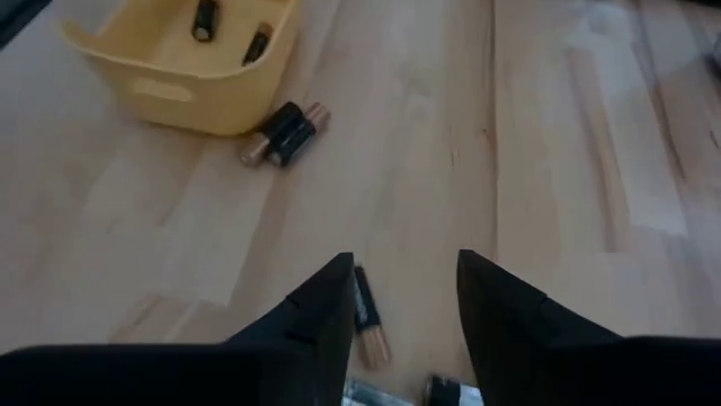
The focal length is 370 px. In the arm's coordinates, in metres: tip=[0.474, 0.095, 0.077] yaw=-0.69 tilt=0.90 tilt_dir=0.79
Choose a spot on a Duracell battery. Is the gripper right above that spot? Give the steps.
Duracell battery: at (368, 331)
Going straight down, the gripper lands at: (367, 325)
Offset right in the image ≈ 0.001 m
Offset up in the image ≈ -0.002 m
Image right, in the arm's axes = (cos(yaw), sin(yaw)) = (cos(-0.69), sin(-0.69)) = (0.771, -0.637)
Image up, in the arm's axes = (-sin(yaw), cos(yaw)) = (0.637, 0.771)
Move = offset right × image right + offset up × image up = 0.001 × (0.771, -0.637) + (-0.002) × (0.637, 0.771) = (-0.001, -0.002) m
New position = tip + move = (0.474, 0.095) + (-0.001, -0.002) = (0.473, 0.093) m
Distance to move = √((-0.001)² + (-0.002)²) = 0.002 m
Lined up (within 0.02 m)? 0.002 < 0.02, so yes
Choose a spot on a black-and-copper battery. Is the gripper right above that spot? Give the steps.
Black-and-copper battery: at (284, 152)
Going straight down, the gripper lands at: (367, 325)
Offset right in the image ≈ -0.051 m
Offset up in the image ≈ 0.096 m
Image right, in the arm's axes = (cos(yaw), sin(yaw)) = (cos(-0.69), sin(-0.69)) = (0.771, -0.637)
Image up, in the arm's axes = (-sin(yaw), cos(yaw)) = (0.637, 0.771)
Move = offset right × image right + offset up × image up = -0.051 × (0.771, -0.637) + 0.096 × (0.637, 0.771) = (0.022, 0.107) m
New position = tip + move = (0.474, 0.095) + (0.022, 0.107) = (0.496, 0.202) m
Distance to move = √(0.022² + 0.107²) = 0.109 m
Lined up (within 0.02 m)? 0.109 ≥ 0.02, so no
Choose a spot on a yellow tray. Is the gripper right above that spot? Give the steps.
Yellow tray: at (181, 79)
Going straight down, the gripper lands at: (367, 325)
Offset right in the image ≈ -0.097 m
Offset up in the image ≈ 0.102 m
Image right, in the arm's axes = (cos(yaw), sin(yaw)) = (cos(-0.69), sin(-0.69)) = (0.771, -0.637)
Image up, in the arm's axes = (-sin(yaw), cos(yaw)) = (0.637, 0.771)
Move = offset right × image right + offset up × image up = -0.097 × (0.771, -0.637) + 0.102 × (0.637, 0.771) = (-0.010, 0.140) m
New position = tip + move = (0.474, 0.095) + (-0.010, 0.140) = (0.464, 0.235) m
Distance to move = √((-0.010)² + 0.140²) = 0.140 m
Lined up (within 0.02 m)? 0.140 ≥ 0.02, so no
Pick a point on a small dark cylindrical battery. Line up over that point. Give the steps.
Small dark cylindrical battery: at (208, 17)
Going straight down, the gripper lands at: (367, 325)
Offset right in the image ≈ -0.116 m
Offset up in the image ≈ 0.209 m
Image right, in the arm's axes = (cos(yaw), sin(yaw)) = (cos(-0.69), sin(-0.69)) = (0.771, -0.637)
Image up, in the arm's axes = (-sin(yaw), cos(yaw)) = (0.637, 0.771)
Move = offset right × image right + offset up × image up = -0.116 × (0.771, -0.637) + 0.209 × (0.637, 0.771) = (0.044, 0.235) m
New position = tip + move = (0.474, 0.095) + (0.044, 0.235) = (0.518, 0.330) m
Distance to move = √(0.044² + 0.235²) = 0.239 m
Lined up already (within 0.02 m)? 0.239 ≥ 0.02, so no
